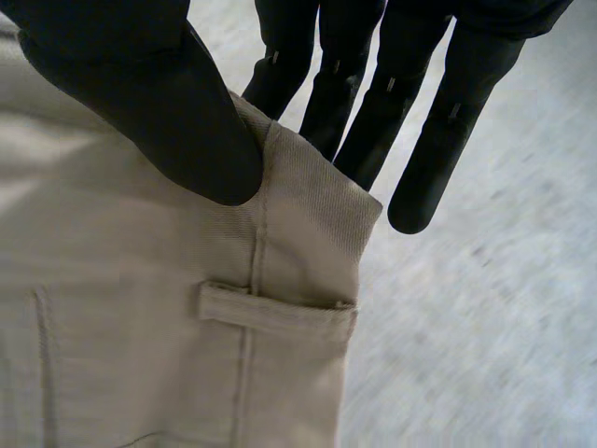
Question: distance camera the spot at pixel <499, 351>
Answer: Roughly 56.9 cm

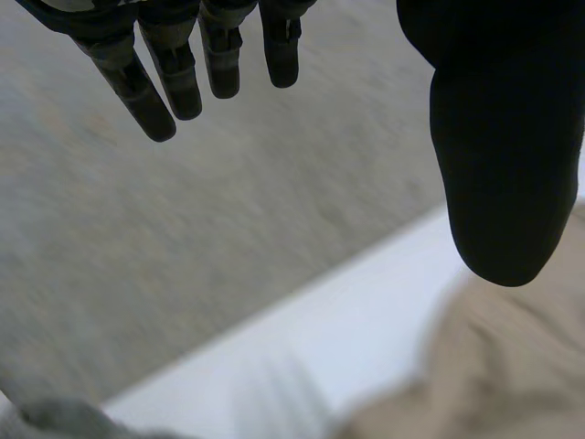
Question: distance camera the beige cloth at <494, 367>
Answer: Roughly 35.7 cm

